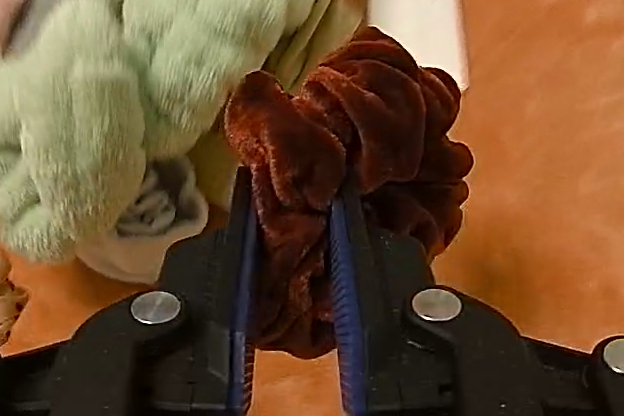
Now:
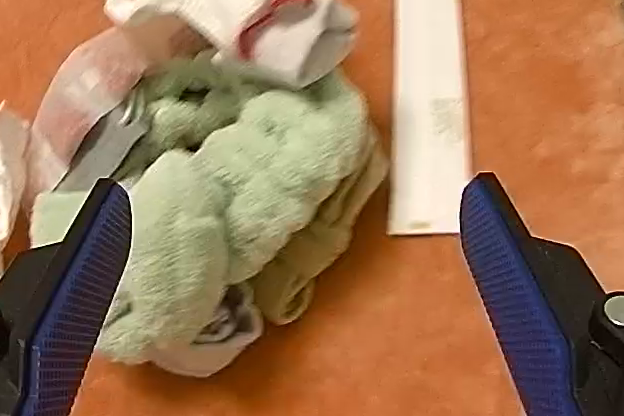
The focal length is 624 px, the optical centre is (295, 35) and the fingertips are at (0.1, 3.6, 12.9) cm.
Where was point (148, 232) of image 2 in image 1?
[40, 87]
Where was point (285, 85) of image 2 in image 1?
out of view
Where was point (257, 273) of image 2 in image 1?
[194, 144]
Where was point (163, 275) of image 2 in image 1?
[58, 139]
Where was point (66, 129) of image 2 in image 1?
out of view
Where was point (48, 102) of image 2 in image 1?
out of view
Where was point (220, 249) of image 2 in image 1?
[135, 108]
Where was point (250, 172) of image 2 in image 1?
[174, 15]
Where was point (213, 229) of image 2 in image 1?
[121, 80]
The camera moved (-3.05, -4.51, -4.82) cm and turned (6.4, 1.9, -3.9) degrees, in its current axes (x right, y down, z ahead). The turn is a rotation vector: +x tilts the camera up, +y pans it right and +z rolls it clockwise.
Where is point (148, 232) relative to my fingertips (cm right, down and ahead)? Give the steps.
Match in image 1: (40, 87)
Lens distortion: significant, but it mostly cancels in the depth
Without the rotation = (40, 87) rotated by (-6.4, -1.9, 3.9) degrees = (6, 141)
Shift in x = 6 − 148 = -142 px
Pixels from centre = 6 − 295 = -289 px
Depth = (focal length × move right − pixels from centre × move ahead) ÷ shift = (624 × (-3.05) − (-289) × (-4.82)) ÷ (-142) = (-1903.2 − 1392.98) ÷ (-142) = -3296.18 ÷ (-142) = 23.2 cm
Right of the camera ≈ -5.8 cm
Down from the camera ≈ 7.8 cm
From the fingertips = (right, down, depth) − fingertips = (-5.8, 7.8, 23.2) − (0.1, 3.6, 12.9) = (-5.9, 4.2, 10.3) cm
Between the fingers? no
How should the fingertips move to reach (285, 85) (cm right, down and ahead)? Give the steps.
Match in image 1: out of view, so can't triangulate
Depth by eye ≈ 29.0 cm
Right of the camera = (x − centre x) × depth ÷ focal length = (285 − 295) × 29.0 ÷ 624 = -0.5 cm
Down from the camera = (y − centre y) × depth ÷ focal length = (85 − 35) × 29.0 ÷ 624 = 2.3 cm
From the fingertips = (right, down, depth) − fingertips = (-0.5, 2.3, 29.0) − (0.1, 3.6, 12.9) = (-0.6, -1.3, 16.1) cm
Between the fingers? no
